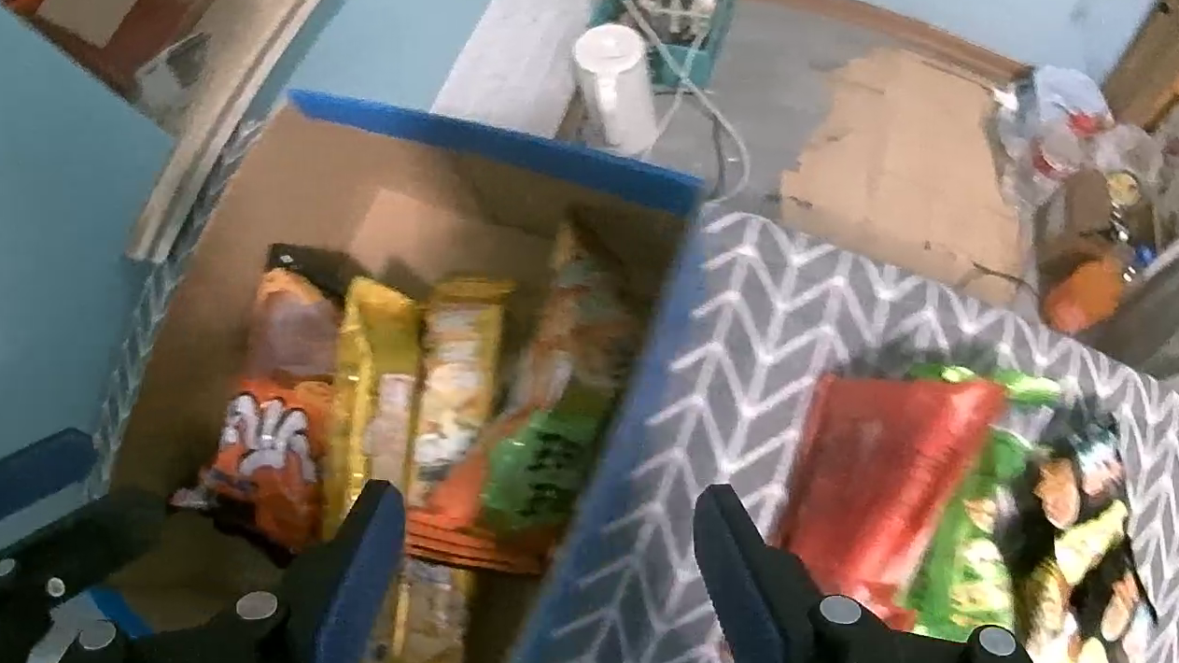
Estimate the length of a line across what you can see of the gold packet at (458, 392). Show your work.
Actual span ≈ 3.8 cm
Edge pixels: (422, 386), (493, 399)
Span in pixels = √((493 - 422)² + (399 - 386)²) = 72 px
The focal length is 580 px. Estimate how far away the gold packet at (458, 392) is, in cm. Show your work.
Depth = focal length × actual span / span in pixels = 580 × 3.8 / 72 = 30.6 cm
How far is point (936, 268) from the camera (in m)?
0.915
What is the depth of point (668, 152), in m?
1.101
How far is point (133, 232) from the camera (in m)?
0.381
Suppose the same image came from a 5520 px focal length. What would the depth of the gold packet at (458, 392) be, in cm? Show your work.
Depth = focal length × actual span / span in pixels = 5520 × 3.8 / 72 = 291.3 cm
